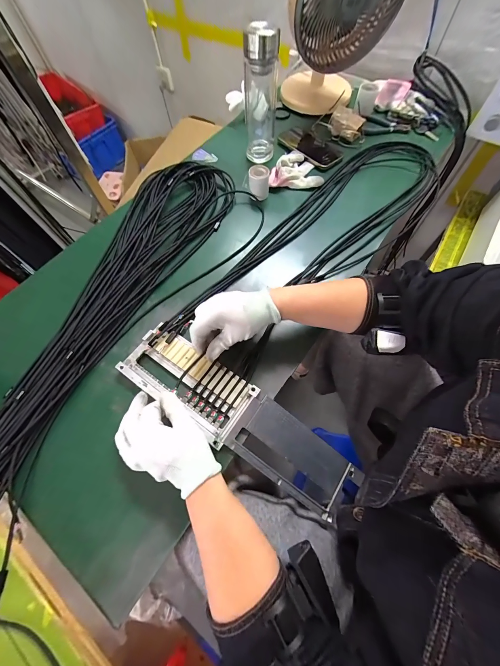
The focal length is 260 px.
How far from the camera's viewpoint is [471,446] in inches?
6.64

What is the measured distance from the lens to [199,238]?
0.509 m

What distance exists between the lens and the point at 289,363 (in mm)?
418

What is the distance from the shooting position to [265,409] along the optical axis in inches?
14.76

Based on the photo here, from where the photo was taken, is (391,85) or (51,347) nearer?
(51,347)

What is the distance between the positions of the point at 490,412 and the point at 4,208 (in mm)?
1004

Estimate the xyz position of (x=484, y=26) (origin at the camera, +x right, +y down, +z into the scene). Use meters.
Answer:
(0.603, -0.788, 0.661)

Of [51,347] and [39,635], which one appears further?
[51,347]

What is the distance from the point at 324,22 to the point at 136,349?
74.3cm

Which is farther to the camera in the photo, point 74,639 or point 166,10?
point 166,10

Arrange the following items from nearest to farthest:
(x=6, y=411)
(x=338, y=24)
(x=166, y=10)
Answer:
(x=6, y=411) < (x=338, y=24) < (x=166, y=10)

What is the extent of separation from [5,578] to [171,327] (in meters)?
0.348

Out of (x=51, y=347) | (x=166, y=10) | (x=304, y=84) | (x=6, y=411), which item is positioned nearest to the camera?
(x=6, y=411)

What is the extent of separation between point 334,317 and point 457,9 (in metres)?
1.016

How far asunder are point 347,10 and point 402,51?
0.463m

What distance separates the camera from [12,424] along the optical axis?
35.2 cm

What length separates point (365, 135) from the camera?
624 millimetres

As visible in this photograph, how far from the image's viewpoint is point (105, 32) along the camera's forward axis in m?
1.206

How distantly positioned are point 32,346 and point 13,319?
71 millimetres

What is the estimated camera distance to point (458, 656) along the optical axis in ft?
0.408

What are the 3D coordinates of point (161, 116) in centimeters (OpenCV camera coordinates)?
(-48.8, -119.1, 142.1)

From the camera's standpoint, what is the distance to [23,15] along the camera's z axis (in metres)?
1.350

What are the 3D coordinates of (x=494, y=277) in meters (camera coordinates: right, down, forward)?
(0.243, -0.055, 0.254)
